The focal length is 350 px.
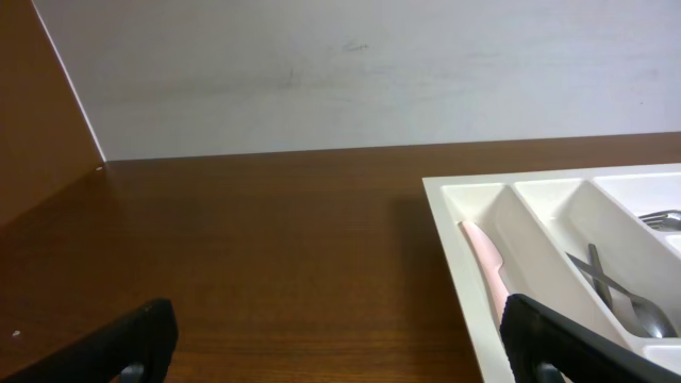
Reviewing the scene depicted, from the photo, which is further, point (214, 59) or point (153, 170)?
point (153, 170)

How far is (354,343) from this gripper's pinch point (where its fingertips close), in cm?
20.6

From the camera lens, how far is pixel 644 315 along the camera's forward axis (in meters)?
0.28

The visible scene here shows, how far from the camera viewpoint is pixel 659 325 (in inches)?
10.46

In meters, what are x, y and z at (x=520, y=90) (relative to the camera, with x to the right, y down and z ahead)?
(0.288, -0.163, 0.552)

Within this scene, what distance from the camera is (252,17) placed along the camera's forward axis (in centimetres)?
53.1

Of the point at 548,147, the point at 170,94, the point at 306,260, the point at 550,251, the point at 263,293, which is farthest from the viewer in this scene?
the point at 170,94

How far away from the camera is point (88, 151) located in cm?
63.8

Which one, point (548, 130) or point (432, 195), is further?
point (548, 130)

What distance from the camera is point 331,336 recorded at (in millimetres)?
287

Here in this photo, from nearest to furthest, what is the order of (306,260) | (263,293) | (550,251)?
(550,251) < (263,293) < (306,260)

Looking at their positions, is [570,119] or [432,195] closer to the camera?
[432,195]

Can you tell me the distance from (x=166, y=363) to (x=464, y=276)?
0.23 metres

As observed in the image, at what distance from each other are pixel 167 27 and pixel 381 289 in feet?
1.72

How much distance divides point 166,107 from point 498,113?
578 mm

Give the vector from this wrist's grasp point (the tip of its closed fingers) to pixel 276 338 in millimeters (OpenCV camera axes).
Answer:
(-54, 90, 194)

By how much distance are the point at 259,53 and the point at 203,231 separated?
30.2cm

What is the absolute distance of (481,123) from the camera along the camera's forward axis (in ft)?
1.92

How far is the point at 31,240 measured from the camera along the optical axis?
1.490 ft

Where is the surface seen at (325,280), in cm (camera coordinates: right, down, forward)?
(-1.7, 8.8, 34.4)

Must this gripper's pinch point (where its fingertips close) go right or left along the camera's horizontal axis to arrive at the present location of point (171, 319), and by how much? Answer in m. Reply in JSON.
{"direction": "left", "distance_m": 0.046}

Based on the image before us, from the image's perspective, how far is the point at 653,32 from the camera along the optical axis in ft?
1.62

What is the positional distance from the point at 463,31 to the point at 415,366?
0.47 metres

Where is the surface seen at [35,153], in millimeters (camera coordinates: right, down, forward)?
(-484, -61, 540)

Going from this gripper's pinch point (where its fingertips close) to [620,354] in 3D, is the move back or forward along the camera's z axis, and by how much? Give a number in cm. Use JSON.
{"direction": "back", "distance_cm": 3.4}

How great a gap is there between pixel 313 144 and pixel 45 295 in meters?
0.42

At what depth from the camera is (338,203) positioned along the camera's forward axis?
1.529 feet
